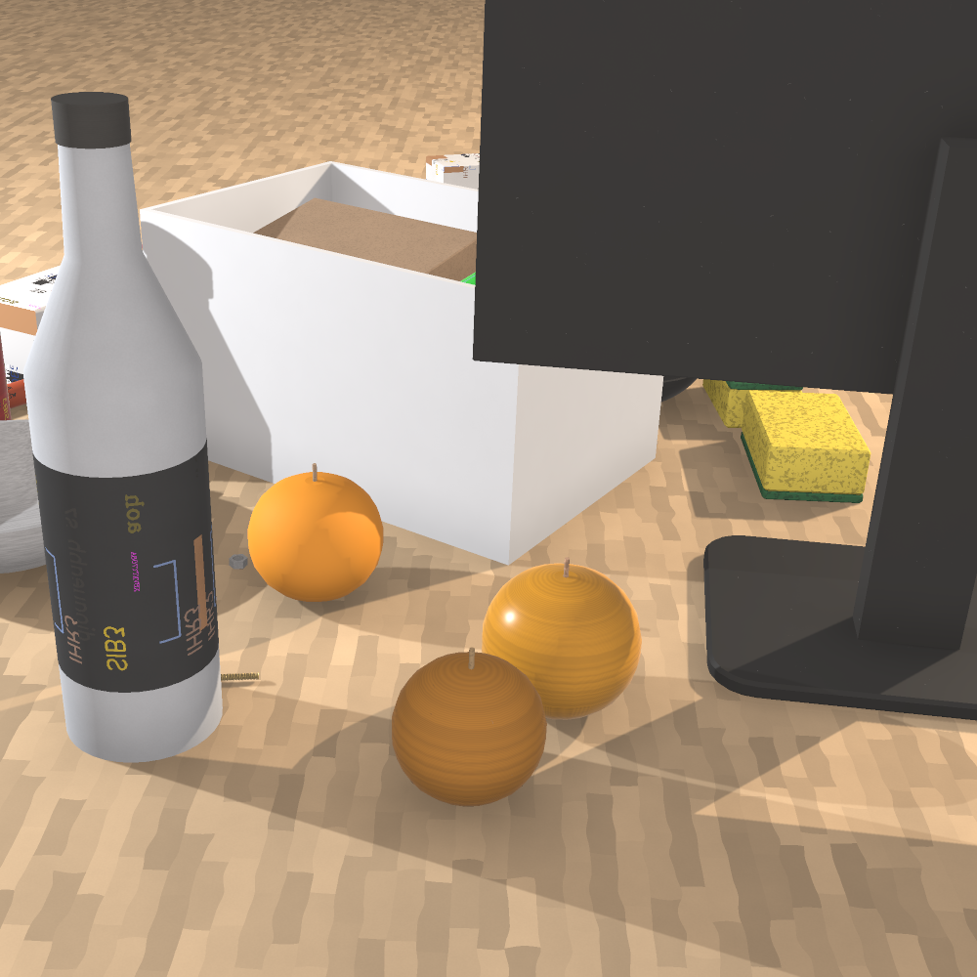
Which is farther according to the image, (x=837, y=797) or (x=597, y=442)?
(x=597, y=442)

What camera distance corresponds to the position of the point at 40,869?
0.569m

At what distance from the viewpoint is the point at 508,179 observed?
68.3 centimetres

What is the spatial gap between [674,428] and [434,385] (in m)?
0.282

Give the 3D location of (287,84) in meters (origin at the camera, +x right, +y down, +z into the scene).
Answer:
(-0.351, -0.707, 2.343)

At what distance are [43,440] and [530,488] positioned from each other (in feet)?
1.081

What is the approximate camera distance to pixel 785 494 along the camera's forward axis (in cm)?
91.7

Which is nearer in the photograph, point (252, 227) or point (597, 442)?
point (597, 442)

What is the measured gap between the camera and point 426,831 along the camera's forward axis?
60.0cm

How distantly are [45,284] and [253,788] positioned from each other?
0.578m

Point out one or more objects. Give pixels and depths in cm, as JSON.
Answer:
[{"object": "nut", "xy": [238, 561], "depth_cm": 80.4}, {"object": "bottle", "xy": [121, 466], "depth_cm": 57.0}]

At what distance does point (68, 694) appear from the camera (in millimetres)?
633

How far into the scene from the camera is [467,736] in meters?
0.580

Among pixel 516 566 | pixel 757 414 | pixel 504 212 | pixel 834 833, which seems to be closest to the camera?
pixel 834 833

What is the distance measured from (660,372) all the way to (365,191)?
400 millimetres

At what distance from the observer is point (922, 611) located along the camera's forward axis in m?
0.729

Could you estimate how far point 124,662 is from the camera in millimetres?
611

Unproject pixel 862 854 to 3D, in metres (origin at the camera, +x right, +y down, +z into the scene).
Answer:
(0.167, 0.163, 0.597)
